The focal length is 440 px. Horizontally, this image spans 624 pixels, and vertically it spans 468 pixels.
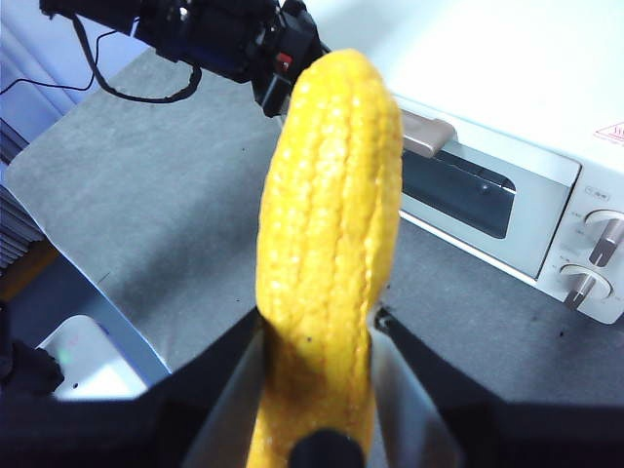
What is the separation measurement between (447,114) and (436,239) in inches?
7.96

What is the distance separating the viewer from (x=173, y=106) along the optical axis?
0.69 meters

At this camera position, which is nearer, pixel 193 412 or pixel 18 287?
pixel 193 412

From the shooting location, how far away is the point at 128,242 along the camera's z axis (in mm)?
568

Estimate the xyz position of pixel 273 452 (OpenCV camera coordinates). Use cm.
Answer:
(-1.2, 6.0, 11.9)

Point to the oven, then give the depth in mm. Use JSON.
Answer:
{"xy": [507, 88], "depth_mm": 288}

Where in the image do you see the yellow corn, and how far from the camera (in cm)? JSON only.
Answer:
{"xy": [331, 195], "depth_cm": 10.8}

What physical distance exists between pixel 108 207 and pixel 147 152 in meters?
0.10

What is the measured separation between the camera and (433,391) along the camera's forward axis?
8.4 cm

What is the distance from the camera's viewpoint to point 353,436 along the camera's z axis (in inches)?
4.60

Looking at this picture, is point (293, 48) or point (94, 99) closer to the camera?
point (293, 48)

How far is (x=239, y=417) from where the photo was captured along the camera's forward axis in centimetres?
9.7

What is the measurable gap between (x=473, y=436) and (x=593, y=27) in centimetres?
33.4

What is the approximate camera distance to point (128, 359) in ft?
1.59

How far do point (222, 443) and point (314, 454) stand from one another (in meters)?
0.02

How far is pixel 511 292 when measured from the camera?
0.42m

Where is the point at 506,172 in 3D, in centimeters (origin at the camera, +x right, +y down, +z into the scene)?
(12.6, -4.1, 29.8)

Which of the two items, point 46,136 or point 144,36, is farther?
point 46,136

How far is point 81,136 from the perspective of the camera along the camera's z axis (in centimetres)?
70.6
